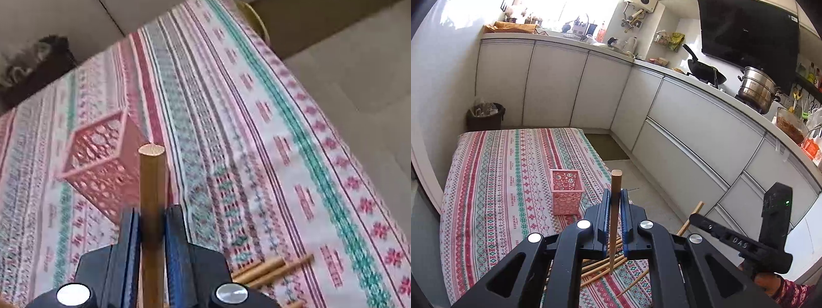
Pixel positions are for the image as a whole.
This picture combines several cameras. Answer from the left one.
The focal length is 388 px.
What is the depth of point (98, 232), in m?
0.44
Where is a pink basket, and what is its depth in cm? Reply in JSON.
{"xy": [99, 171], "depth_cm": 35.6}
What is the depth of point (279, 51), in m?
1.00
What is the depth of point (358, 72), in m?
0.80
